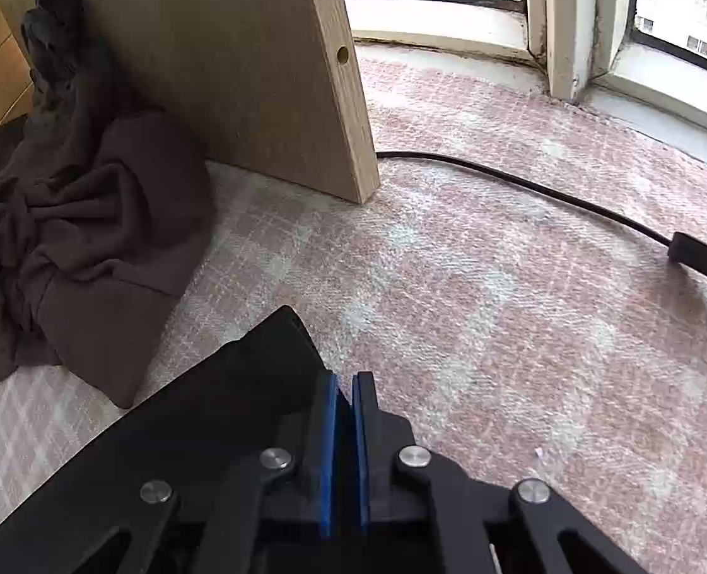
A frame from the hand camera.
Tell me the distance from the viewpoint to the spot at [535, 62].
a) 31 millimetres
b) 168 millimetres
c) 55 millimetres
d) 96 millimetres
b)
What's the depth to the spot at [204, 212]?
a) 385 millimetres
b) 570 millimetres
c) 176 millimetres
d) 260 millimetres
c)
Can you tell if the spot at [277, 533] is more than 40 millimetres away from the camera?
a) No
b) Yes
b)
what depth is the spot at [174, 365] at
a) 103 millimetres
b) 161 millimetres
b)
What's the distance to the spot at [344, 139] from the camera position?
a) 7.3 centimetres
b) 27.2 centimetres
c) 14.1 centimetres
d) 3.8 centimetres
c)
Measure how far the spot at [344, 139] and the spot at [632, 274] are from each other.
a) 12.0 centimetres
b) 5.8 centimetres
a)
